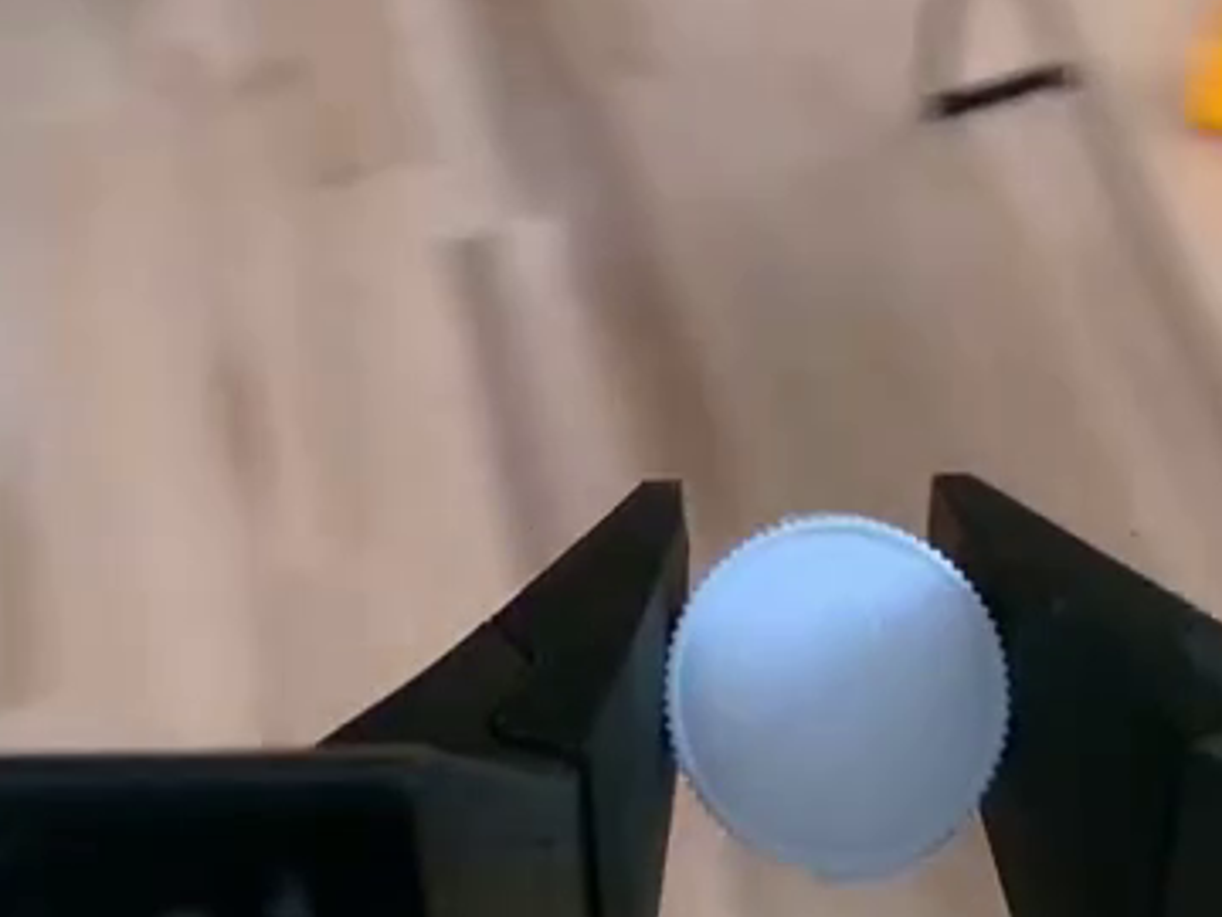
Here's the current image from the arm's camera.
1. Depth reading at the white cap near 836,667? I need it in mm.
That's 79 mm.
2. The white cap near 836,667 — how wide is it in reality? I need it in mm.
My estimate is 25 mm.
